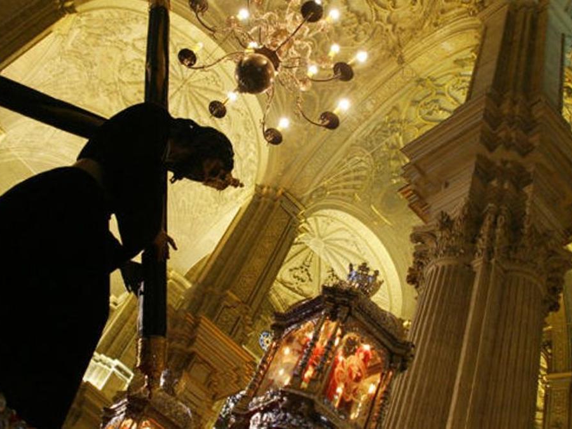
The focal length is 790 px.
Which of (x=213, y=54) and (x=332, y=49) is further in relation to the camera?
(x=213, y=54)

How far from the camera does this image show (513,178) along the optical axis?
6984 mm

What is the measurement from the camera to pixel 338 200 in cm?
1343

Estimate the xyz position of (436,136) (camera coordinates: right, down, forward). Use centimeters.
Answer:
(145, -75, 768)

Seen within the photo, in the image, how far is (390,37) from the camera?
38.8ft

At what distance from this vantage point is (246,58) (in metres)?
7.37

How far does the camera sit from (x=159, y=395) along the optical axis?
6552 millimetres

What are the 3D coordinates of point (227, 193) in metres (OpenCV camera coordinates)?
(-1.02, -0.37, 13.66)

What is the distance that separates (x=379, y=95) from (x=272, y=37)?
3920 mm

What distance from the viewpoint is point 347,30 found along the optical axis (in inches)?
466

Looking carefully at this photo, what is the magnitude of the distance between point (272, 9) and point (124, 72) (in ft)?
10.4

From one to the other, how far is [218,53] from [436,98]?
345 centimetres

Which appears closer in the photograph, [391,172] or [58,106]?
[58,106]

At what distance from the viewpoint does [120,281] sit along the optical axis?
1486 cm

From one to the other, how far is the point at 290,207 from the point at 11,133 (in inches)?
219

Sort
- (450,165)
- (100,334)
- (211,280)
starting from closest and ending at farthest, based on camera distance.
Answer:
(100,334) < (450,165) < (211,280)

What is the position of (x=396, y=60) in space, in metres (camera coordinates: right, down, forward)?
(1.66, -2.31, 11.88)

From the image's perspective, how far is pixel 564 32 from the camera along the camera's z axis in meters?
9.46

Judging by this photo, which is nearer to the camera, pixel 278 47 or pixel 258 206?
pixel 278 47

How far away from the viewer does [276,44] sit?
851cm

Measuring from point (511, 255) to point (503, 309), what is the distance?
0.52 metres

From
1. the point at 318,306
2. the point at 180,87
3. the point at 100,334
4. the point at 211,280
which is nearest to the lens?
the point at 100,334

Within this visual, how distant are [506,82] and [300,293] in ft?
26.5
